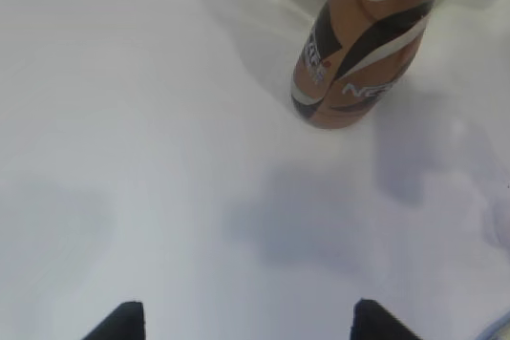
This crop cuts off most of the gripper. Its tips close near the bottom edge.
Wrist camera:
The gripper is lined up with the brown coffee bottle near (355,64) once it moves 2.2in to the right and 2.2in up.
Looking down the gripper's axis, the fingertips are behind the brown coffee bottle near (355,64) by 6.1in.
